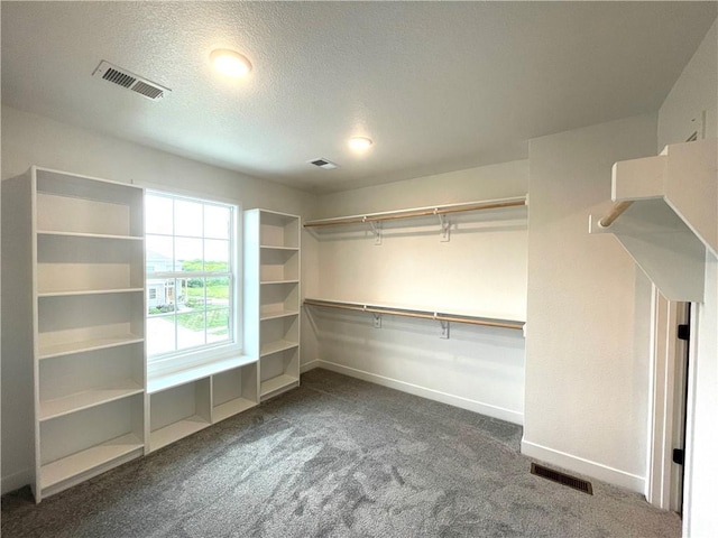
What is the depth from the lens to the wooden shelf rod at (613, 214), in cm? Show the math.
Edge pixels: (628, 200), (601, 227)
True size parallel to the image plane ≈ 13.3 cm
Apparent size = √((628 − 601)² + (227 − 200)²) = 38 px
Focal length ≈ 300 px
Depth = focal length × true size / apparent size = 300 × 13.3 / 38 = 105.0 cm
